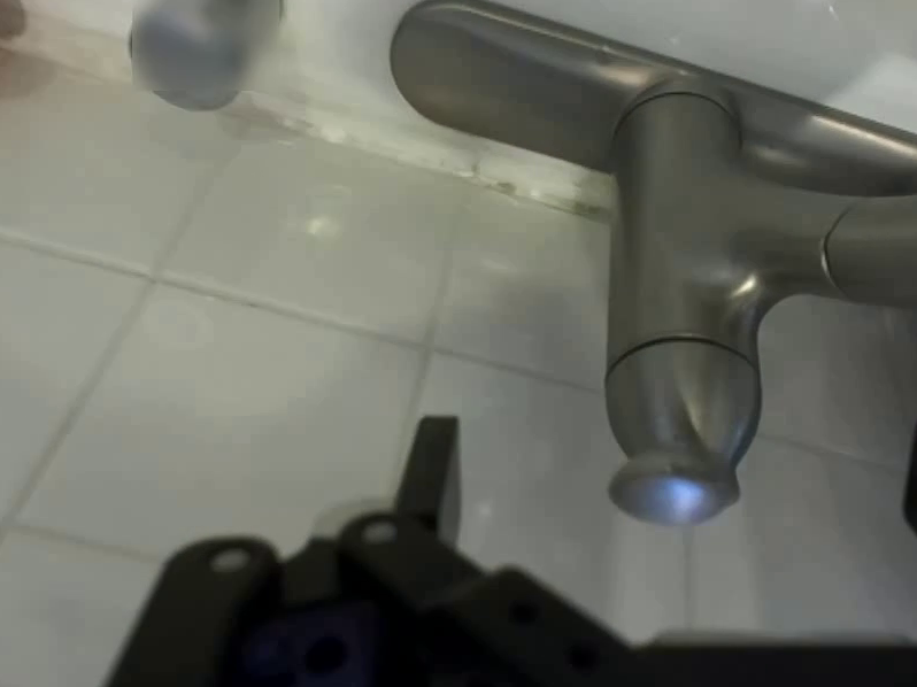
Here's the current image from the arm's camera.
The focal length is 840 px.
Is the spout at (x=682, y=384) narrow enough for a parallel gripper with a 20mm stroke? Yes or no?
no
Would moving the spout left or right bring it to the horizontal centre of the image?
left
